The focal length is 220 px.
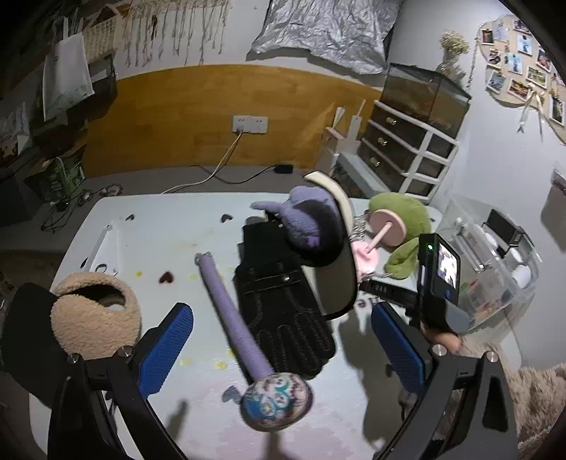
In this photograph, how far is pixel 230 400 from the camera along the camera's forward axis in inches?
8.84

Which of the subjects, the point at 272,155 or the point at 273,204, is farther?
the point at 272,155

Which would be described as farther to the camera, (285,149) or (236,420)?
(285,149)

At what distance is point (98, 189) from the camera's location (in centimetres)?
80.8

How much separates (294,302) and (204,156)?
3.111ft

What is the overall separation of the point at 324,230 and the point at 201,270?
0.748ft

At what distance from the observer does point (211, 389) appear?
230 millimetres

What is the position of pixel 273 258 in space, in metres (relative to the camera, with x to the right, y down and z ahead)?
(-0.012, 0.028, 0.354)

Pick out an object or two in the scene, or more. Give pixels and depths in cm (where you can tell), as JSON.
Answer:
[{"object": "beige fluffy earmuff", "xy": [96, 318]}, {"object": "black glove", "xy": [283, 301], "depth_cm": 31.6}, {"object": "clear container", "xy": [495, 265]}, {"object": "purple plush", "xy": [304, 219], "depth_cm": 37.7}, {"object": "purple wand", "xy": [226, 301], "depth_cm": 30.8}, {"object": "cream cap", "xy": [336, 248], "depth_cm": 36.8}]

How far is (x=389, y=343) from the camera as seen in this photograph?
81 mm

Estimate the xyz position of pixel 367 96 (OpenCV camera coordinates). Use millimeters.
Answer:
(441, -739, 870)

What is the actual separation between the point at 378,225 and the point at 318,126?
739 mm

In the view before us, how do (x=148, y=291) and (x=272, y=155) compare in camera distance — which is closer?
(x=148, y=291)

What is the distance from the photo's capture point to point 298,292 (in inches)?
12.81

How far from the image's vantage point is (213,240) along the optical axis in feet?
1.381

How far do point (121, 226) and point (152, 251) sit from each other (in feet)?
0.424

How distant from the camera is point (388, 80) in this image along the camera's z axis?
598mm

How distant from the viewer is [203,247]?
404mm
